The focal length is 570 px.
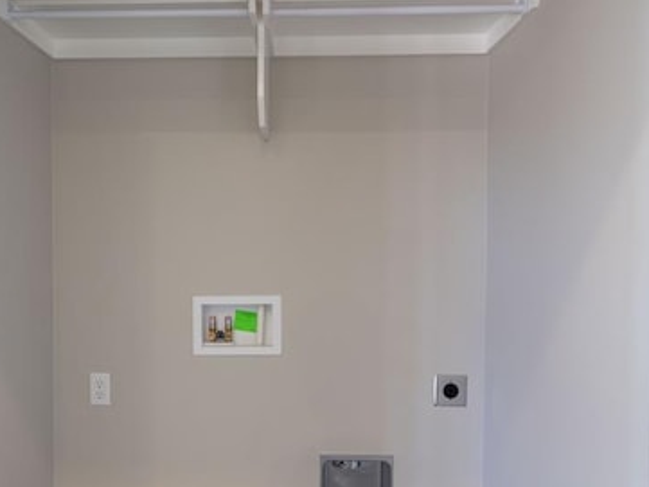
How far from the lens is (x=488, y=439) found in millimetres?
2064

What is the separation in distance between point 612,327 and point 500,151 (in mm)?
867

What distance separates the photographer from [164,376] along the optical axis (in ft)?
6.72

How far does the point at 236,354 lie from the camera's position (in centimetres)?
207

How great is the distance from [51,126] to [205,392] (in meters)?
1.13

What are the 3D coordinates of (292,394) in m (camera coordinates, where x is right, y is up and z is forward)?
(-0.12, -0.56, 2.08)

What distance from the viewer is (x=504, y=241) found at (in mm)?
1954

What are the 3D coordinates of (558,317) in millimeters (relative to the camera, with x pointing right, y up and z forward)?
(615, -199, 1561)

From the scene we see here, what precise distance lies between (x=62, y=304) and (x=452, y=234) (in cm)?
145

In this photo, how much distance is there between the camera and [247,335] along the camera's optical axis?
2081mm

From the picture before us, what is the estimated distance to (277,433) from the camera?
2.07m

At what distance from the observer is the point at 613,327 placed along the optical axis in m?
1.28

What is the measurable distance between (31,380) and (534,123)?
1.81 metres

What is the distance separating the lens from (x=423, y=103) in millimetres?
2098

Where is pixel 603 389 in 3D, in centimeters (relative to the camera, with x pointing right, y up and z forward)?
(62, -33, 132)

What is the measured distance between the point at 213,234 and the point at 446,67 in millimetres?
1030

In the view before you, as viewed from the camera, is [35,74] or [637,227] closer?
[637,227]

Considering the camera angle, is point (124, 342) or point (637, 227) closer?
point (637, 227)

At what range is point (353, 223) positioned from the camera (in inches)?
82.2

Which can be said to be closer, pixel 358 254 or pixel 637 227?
pixel 637 227

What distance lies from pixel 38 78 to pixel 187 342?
3.50 feet
